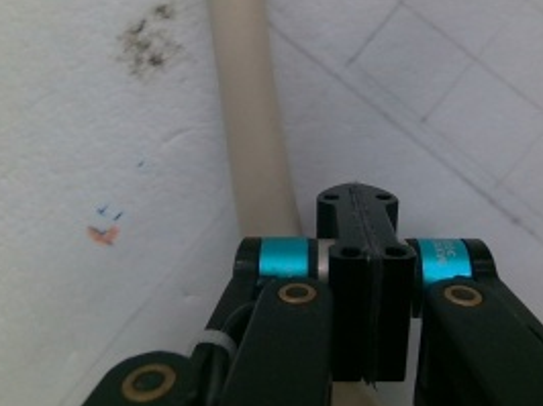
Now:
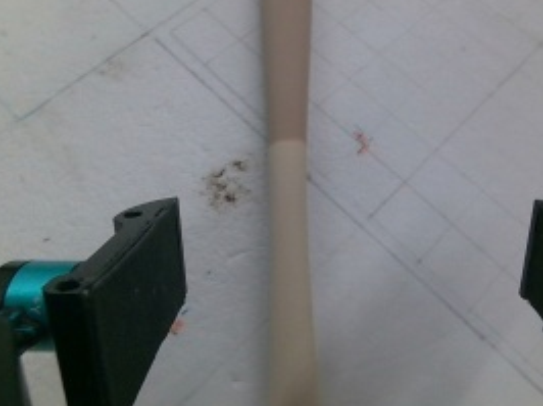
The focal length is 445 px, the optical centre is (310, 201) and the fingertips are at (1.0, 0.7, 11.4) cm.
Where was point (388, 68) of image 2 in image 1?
out of view
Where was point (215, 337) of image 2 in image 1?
[157, 244]
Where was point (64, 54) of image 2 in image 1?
out of view
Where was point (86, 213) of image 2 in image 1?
out of view
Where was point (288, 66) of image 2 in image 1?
out of view
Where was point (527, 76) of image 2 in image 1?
out of view
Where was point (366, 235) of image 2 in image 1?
[345, 90]
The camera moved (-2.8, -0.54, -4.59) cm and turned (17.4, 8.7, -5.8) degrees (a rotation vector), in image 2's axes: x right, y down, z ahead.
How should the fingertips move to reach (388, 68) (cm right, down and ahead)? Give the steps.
Match in image 1: out of view, so can't triangulate
Depth ≈ 19.1 cm
Right of the camera = (x − centre x) × depth ÷ focal length = (388 − 310) × 19.1 ÷ 445 = 3.3 cm
Down from the camera = (y − centre y) × depth ÷ focal length = (68 − 201) × 19.1 ÷ 445 = -5.7 cm
From the fingertips = (right, down, depth) − fingertips = (3.3, -5.7, 19.1) − (1.0, 0.7, 11.4) = (2.3, -6.4, 7.7) cm
Is that point where the fingertips would close? no
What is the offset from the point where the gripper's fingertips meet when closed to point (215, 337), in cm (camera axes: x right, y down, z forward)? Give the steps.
Match in image 1: (157, 244)
Lens distortion: small
Corrected for the turn = (157, 244) rotated by (-17.4, -8.7, 5.8) degrees = (49, 375)
Disparity in x = 49 − 215 = -166 px
Pixels from centre = 49 − 310 = -261 px
Depth = (focal length × move right − pixels from centre × move ahead) ÷ disparity = (445 × (-2.8) − (-261) × (-4.59)) ÷ (-166) = (-1246 − 1197.99) ÷ (-166) = -2443.99 ÷ (-166) = 14.7 cm
Right of the camera = (x − centre x) × depth ÷ focal length = (215 − 310) × 14.7 ÷ 445 = -3.1 cm
Down from the camera = (y − centre y) × depth ÷ focal length = (337 − 201) × 14.7 ÷ 445 = 4.5 cm
From the fingertips = (right, down, depth) − fingertips = (-3.1, 4.5, 14.7) − (1.0, 0.7, 11.4) = (-4.1, 3.8, 3.3) cm
Is that point where the fingertips would close? no
